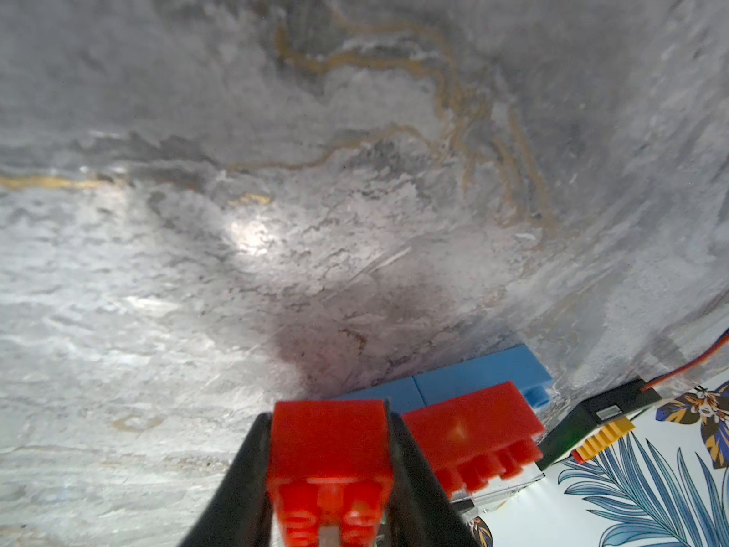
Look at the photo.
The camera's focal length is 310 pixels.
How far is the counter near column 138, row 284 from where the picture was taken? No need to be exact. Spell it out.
three inches

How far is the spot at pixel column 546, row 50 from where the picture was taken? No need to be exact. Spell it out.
three inches

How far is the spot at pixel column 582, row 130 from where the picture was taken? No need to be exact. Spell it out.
three inches

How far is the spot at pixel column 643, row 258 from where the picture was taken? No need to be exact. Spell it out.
six inches

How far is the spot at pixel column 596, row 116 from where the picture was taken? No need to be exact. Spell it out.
three inches

